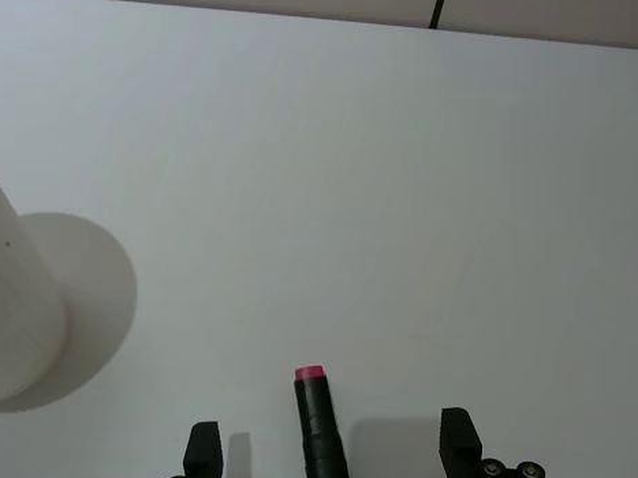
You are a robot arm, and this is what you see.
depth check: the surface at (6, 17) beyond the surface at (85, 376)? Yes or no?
Yes.
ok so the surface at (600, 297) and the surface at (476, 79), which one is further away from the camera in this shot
surface at (476, 79)
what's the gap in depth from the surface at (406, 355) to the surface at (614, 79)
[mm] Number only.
96
